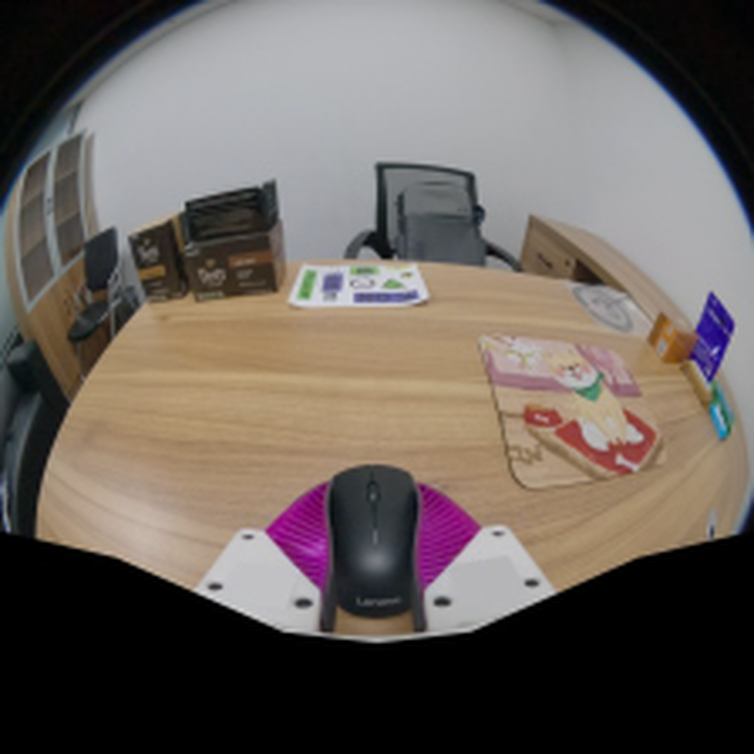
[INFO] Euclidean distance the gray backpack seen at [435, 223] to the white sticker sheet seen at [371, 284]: 69.0 centimeters
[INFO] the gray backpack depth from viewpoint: 95.2 centimeters
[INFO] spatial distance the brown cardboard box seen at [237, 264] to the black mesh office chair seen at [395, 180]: 90.3 centimeters
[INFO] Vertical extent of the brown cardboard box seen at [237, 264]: 9.0 centimeters
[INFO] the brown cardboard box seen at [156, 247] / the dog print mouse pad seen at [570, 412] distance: 62.4 centimeters
